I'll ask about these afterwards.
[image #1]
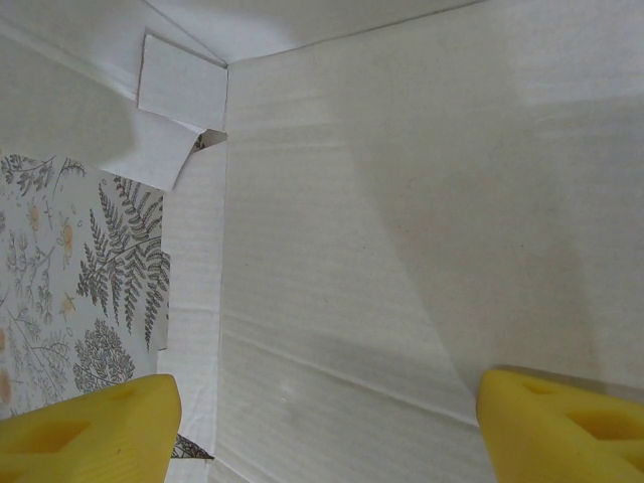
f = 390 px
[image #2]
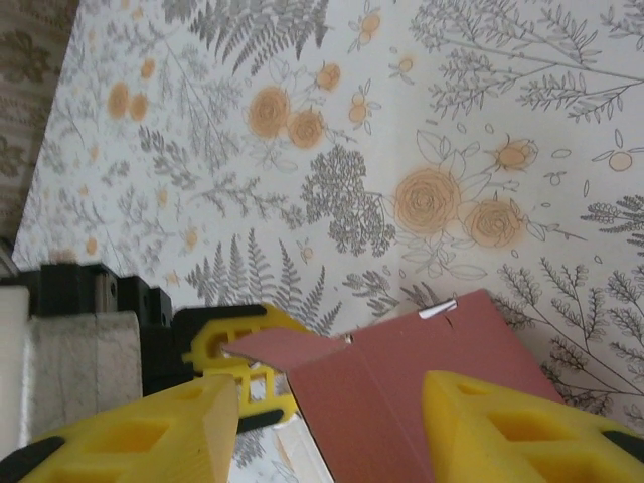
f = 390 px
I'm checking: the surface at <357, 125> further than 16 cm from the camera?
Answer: yes
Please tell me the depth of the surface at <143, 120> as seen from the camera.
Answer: From the lens, the surface at <143, 120> is about 39.4 cm away.
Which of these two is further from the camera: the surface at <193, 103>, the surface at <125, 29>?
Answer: Measured from the camera, the farther of the surface at <193, 103> and the surface at <125, 29> is the surface at <125, 29>.
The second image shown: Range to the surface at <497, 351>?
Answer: Along the camera's viewing axis, the surface at <497, 351> is 18.4 cm out.
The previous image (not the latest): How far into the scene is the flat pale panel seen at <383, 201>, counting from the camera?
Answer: The depth at the flat pale panel seen at <383, 201> is 11.1 cm.
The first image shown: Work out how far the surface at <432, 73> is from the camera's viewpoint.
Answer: The depth at the surface at <432, 73> is 10.1 cm.
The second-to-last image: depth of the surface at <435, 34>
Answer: The range from the camera to the surface at <435, 34> is 10.1 cm.
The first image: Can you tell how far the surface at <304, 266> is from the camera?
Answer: The photo places the surface at <304, 266> at a depth of 12.9 cm.
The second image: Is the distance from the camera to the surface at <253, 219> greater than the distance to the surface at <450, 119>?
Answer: yes
